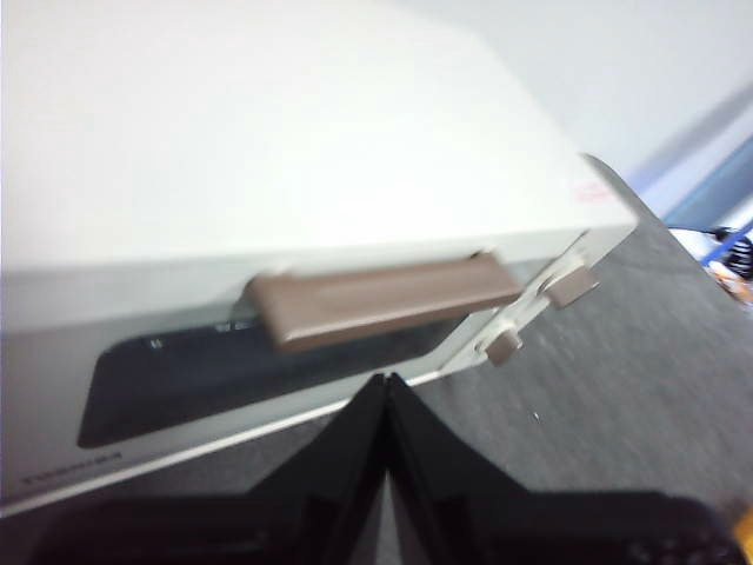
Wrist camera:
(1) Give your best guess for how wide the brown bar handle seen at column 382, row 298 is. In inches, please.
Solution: Roughly 1.1 in.
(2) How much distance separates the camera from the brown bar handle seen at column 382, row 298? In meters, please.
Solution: Roughly 0.204 m.
